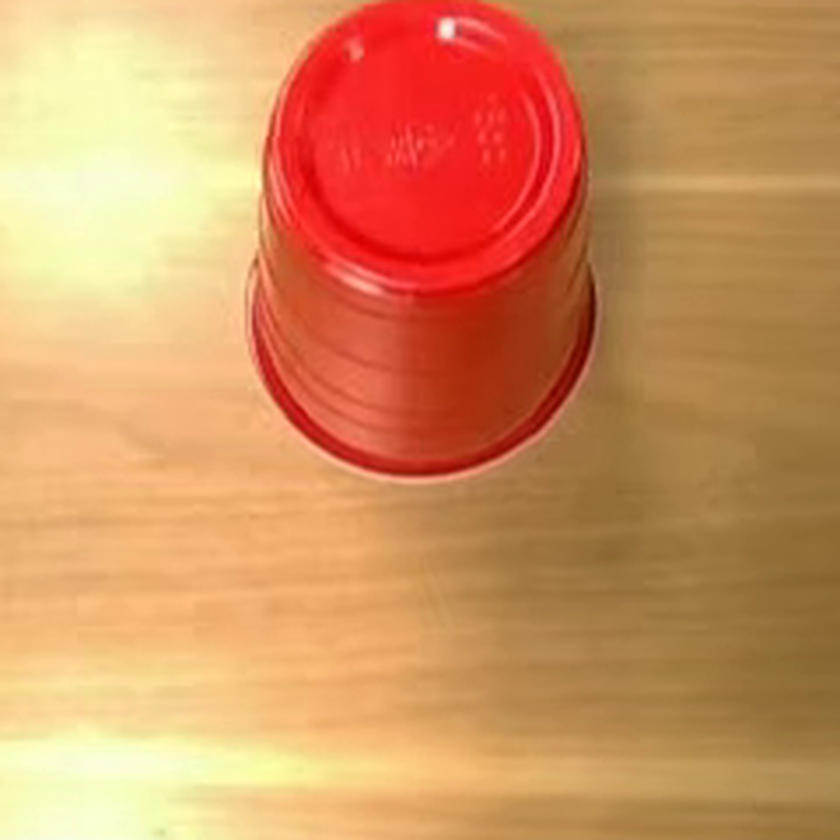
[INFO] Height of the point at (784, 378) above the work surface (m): 0.00
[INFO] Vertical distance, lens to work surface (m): 0.37
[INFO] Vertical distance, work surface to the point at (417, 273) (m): 0.11
